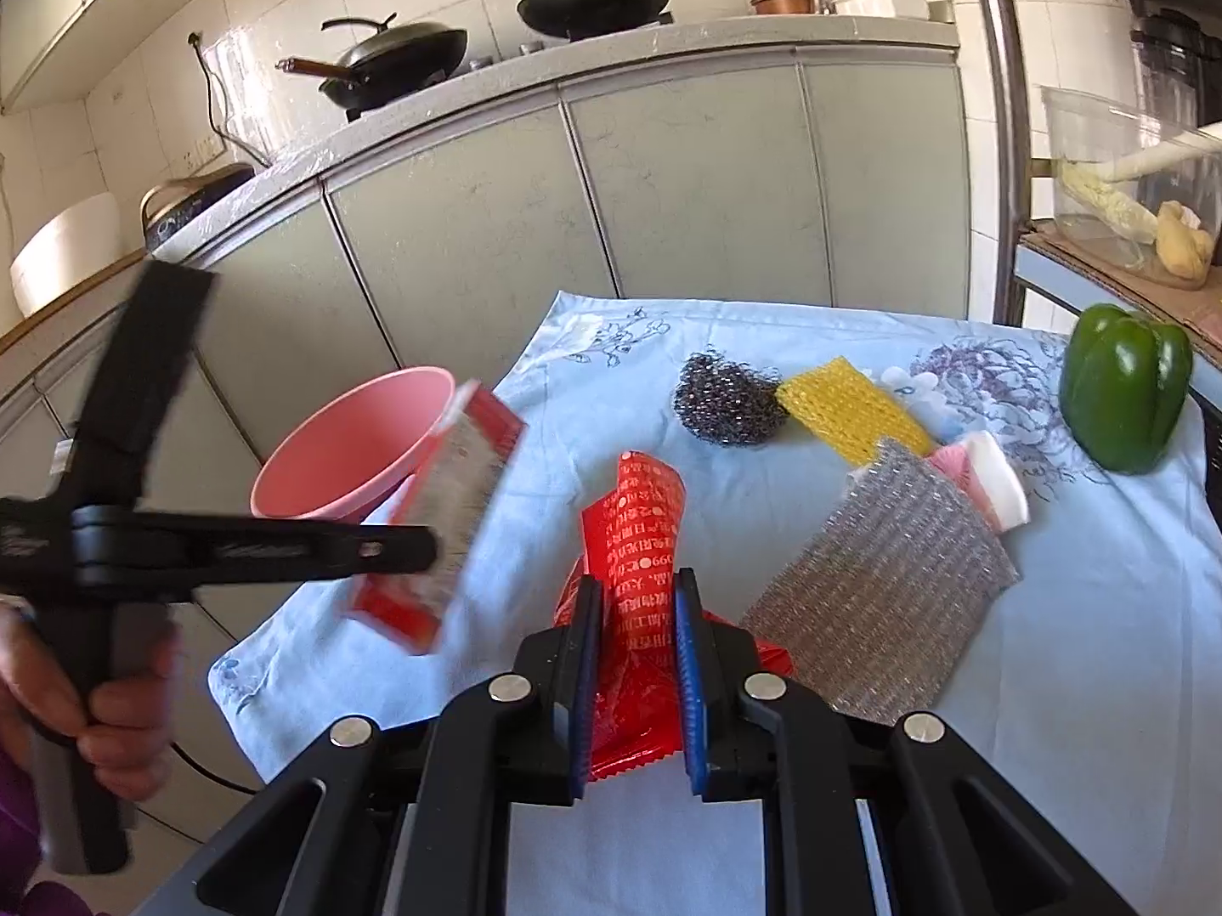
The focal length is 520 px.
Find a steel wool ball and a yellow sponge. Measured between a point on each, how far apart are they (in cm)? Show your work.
Steel wool ball: pixel (722, 399), depth ≈ 27.2 cm
Yellow sponge: pixel (854, 408), depth ≈ 26.5 cm
Gap in the image plane ≈ 7.2 cm
Depth gap = 27.2 − 26.5 = 0.7 cm
Total distance = √(gap in the image plane² + depth gap²) = √(7.2² + 0.7²) = 7.2 cm
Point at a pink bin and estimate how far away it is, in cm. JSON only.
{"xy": [353, 446], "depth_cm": 50.8}
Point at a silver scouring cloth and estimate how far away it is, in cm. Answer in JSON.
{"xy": [884, 573], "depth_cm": 17.9}
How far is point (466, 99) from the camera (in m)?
0.603
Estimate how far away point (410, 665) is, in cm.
22.6
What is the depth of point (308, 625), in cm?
25.1
